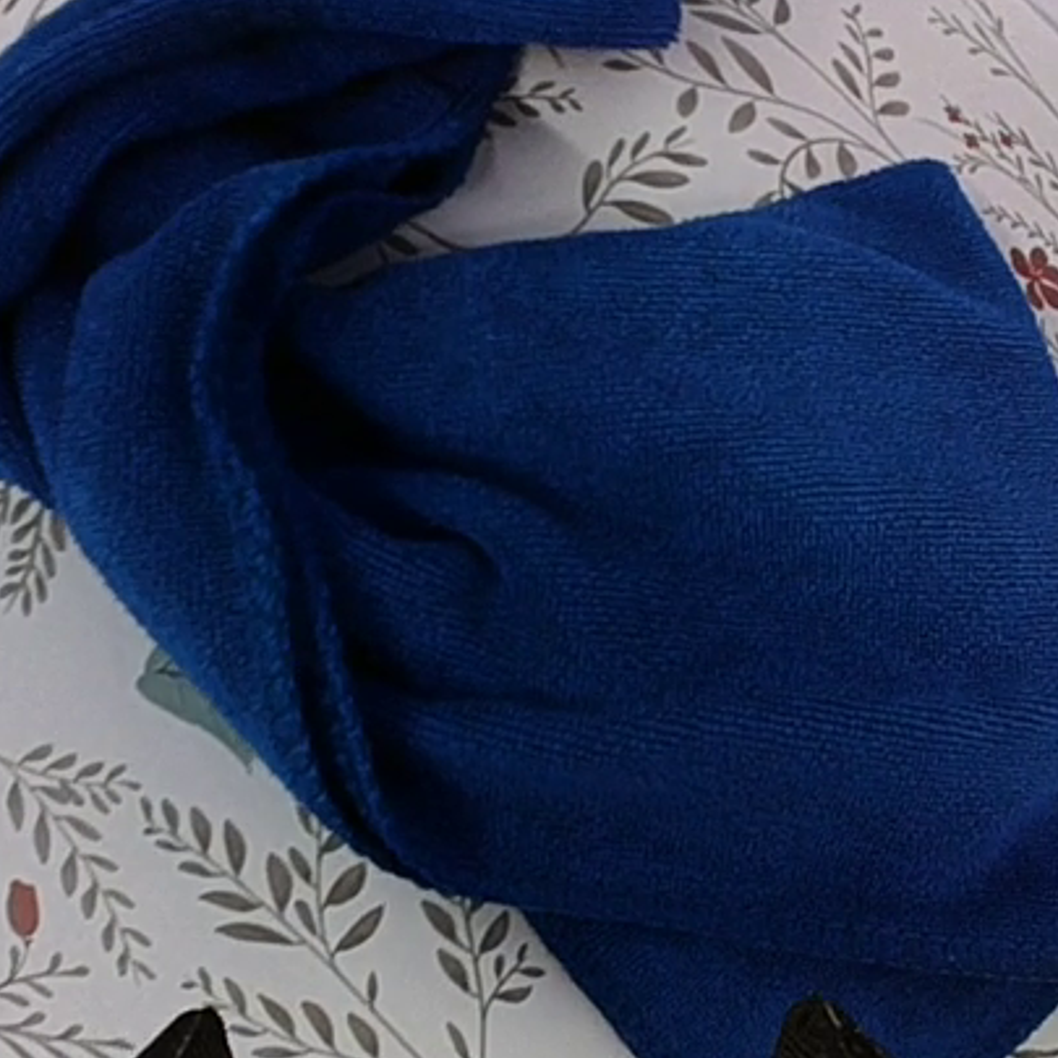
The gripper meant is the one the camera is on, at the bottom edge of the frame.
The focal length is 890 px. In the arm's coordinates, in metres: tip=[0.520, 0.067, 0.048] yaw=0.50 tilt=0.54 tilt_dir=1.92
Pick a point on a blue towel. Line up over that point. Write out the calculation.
Blue towel: pixel (649, 578)
Where the gripper would land: (480, 954)
Error right in the picture ≈ 0.024 m
Error up in the picture ≈ 0.056 m
Picture right, in the arm's axes = (cos(yaw), sin(yaw)) = (cos(0.50), sin(0.50)) = (0.878, 0.479)
Picture up, in the arm's axes = (-sin(yaw), cos(yaw)) = (-0.479, 0.878)
Move = error right × picture right + error up × picture up = 0.024 × (0.878, 0.479) + 0.056 × (-0.479, 0.878) = (-0.006, 0.061) m
New position = tip + move = (0.520, 0.067) + (-0.006, 0.061) = (0.514, 0.128) m
Length of the move = √((-0.006)² + 0.061²) = 0.061 m
Already lined up (within 0.02 m)? 0.061 ≥ 0.02, so no
